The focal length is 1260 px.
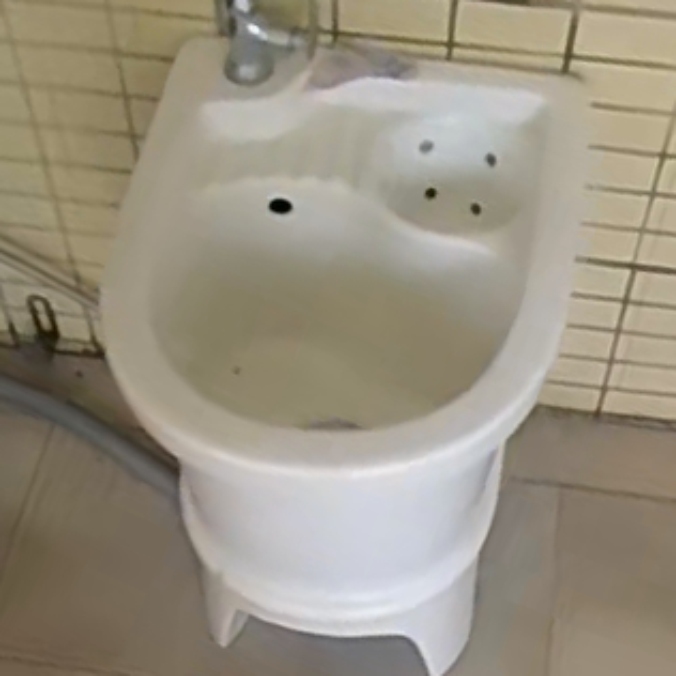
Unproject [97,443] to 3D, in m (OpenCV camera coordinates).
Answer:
(-0.297, 0.131, 1.550)

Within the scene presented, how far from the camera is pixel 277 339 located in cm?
123.2

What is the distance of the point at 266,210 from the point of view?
113.6 centimetres

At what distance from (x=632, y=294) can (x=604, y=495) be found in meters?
0.249

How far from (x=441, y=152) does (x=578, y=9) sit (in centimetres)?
17.1

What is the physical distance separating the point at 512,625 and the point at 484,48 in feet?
2.072

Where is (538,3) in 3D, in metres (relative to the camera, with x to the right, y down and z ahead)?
(0.170, -0.284, 1.083)

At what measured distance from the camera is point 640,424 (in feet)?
5.127

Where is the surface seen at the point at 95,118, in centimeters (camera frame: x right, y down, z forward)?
(-25.1, -22.6, 131.2)

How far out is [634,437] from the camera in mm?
1548

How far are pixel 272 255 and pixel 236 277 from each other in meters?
0.046

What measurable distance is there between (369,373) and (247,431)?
33.1 cm

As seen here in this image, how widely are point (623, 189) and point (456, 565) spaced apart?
15.80 inches

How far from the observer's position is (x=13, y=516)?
4.847ft

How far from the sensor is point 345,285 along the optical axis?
1.189 m

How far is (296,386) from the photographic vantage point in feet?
4.135

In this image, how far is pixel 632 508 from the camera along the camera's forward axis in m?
1.429

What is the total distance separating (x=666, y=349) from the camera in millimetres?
1424
